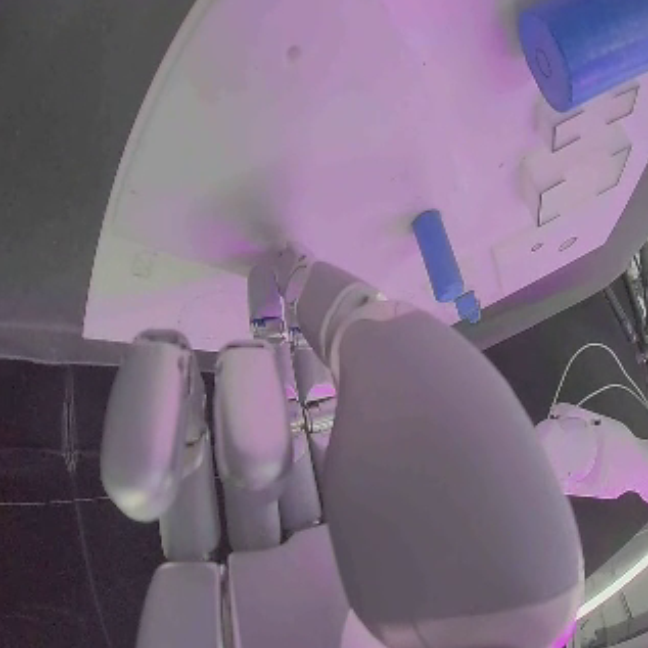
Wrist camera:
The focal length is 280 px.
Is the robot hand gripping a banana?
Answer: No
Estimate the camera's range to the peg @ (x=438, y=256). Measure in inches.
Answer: Approx. 5.1 inches
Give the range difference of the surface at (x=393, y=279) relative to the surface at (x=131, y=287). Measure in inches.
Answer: Approx. 2.3 inches
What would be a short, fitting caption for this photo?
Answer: Robot hand reaching over a pale table
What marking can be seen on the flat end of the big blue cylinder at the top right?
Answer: It has a small ring or oval outline on its end face.
